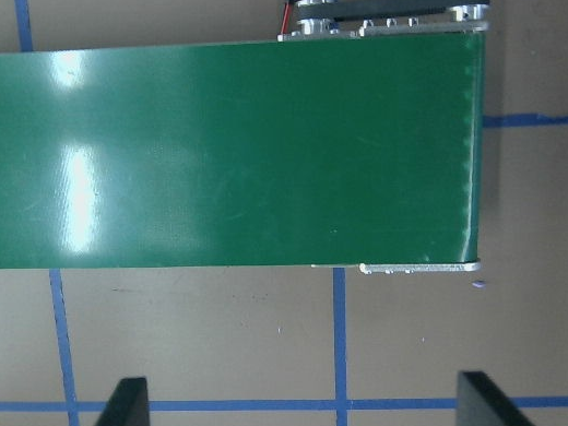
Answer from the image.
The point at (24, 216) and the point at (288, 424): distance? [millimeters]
about 285 millimeters
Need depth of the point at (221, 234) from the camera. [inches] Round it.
about 14 inches
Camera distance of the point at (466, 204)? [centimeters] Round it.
about 34 centimeters
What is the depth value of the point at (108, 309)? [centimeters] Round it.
about 44 centimeters
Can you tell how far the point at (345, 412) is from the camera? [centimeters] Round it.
about 45 centimeters
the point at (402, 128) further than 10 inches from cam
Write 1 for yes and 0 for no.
1
